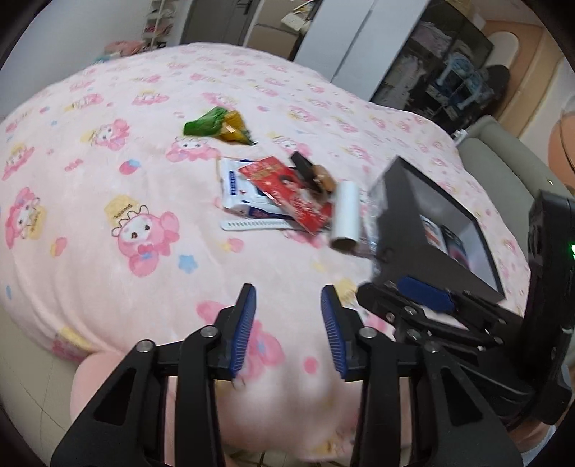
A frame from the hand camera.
> Tell me the distance from the viewpoint to the pink bedspread seen at (108, 180). I need it in cm.
20.5 centimeters
> Which of the black box seen at (403, 230) and the point at (298, 404) is at the front, depth-wise?
the point at (298, 404)
> How far does the point at (175, 113) lie from the point of view of this shot in cm?
33.8 centimeters
> Which is further into the scene, the point at (184, 135) or the point at (205, 294)?
the point at (184, 135)
> Please report the distance between the lens and the point at (130, 197). I need it in cm.
21.0 centimeters
